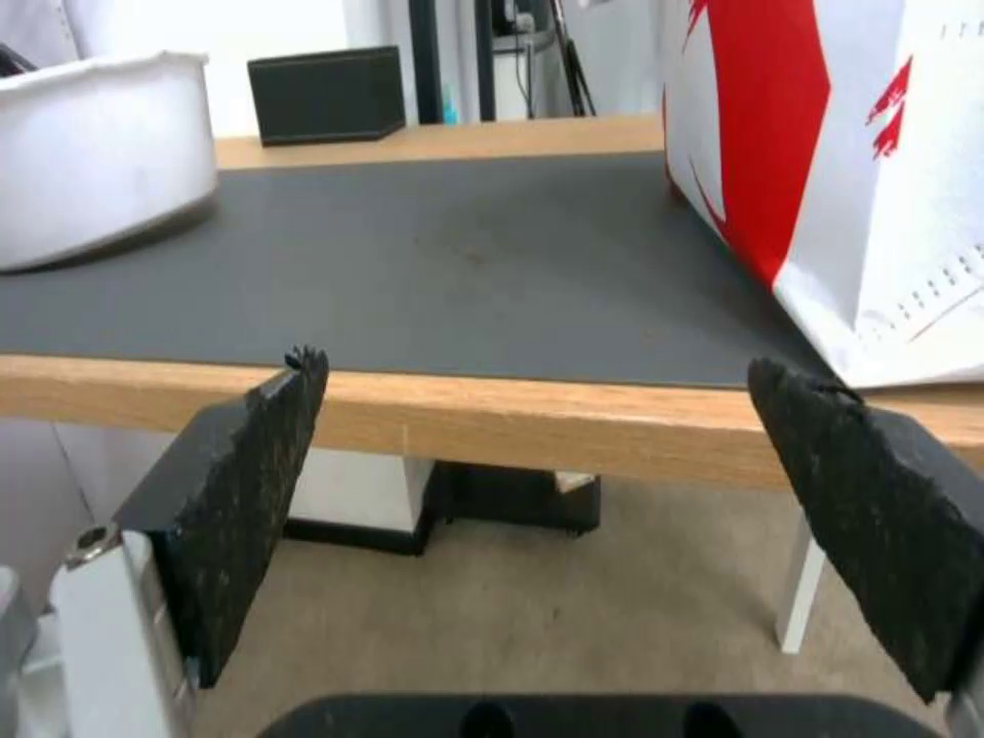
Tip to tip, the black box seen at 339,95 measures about 23 cm.
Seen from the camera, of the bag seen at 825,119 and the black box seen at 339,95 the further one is the black box.
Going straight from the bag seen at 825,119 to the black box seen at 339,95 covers 70 cm.
